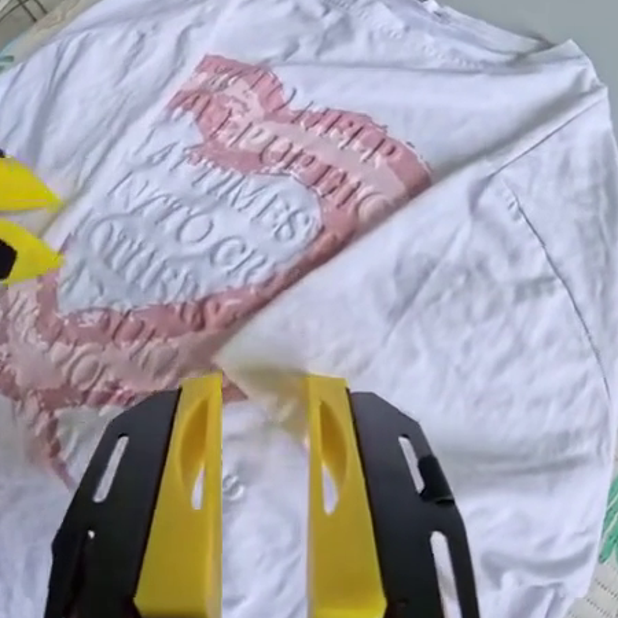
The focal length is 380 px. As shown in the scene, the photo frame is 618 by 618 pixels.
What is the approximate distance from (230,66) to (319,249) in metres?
0.194

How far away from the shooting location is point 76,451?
0.225 m

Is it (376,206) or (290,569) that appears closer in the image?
(290,569)

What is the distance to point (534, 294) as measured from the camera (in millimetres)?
258

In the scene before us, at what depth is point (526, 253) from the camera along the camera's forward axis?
26.4 centimetres

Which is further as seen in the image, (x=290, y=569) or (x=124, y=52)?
(x=124, y=52)

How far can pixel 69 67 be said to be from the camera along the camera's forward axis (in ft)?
1.044

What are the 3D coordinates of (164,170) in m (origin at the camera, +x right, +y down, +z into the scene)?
(-0.108, -0.109, 0.278)

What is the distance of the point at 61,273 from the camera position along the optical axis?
0.257 meters

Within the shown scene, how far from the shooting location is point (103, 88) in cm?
30.6

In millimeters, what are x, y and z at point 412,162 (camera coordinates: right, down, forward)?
(78, -111, 280)

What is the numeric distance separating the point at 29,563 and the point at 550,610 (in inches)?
16.68

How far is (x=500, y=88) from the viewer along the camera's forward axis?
30.3 centimetres

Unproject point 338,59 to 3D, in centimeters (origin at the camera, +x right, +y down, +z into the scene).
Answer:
(2.9, -21.9, 30.8)

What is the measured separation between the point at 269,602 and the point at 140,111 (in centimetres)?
39.3

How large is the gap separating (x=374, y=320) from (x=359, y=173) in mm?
109

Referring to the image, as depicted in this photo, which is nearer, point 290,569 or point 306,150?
point 290,569

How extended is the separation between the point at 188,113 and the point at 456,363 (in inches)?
10.99

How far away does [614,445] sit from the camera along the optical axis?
0.812 feet

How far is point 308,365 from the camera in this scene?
0.235 metres

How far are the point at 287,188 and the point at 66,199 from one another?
0.179m
